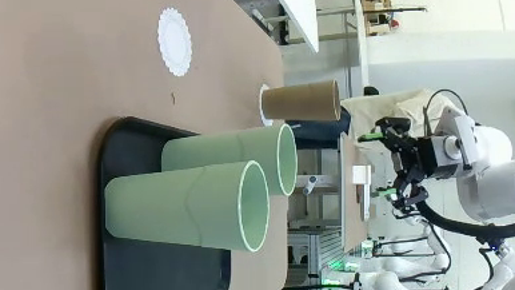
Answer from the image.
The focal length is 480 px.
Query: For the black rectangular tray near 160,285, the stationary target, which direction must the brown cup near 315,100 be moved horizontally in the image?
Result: left
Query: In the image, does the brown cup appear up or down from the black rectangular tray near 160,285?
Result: up
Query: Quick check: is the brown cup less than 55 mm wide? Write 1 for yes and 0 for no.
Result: 0
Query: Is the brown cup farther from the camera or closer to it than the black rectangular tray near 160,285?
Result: farther
